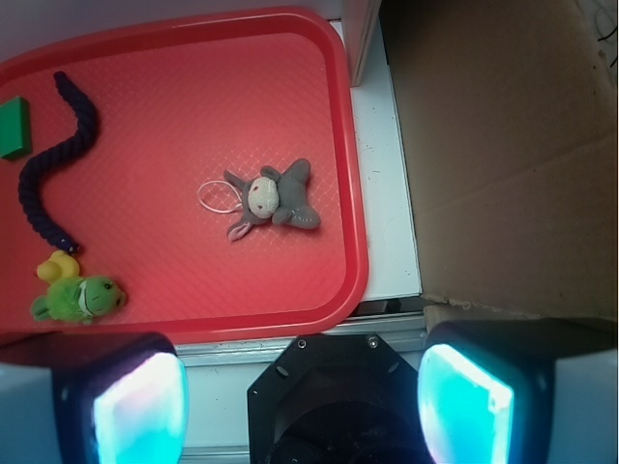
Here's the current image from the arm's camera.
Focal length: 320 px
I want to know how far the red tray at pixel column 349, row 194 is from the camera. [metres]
0.280m
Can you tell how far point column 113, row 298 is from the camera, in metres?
0.270m
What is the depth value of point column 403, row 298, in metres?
0.281m
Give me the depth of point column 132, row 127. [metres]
0.300m
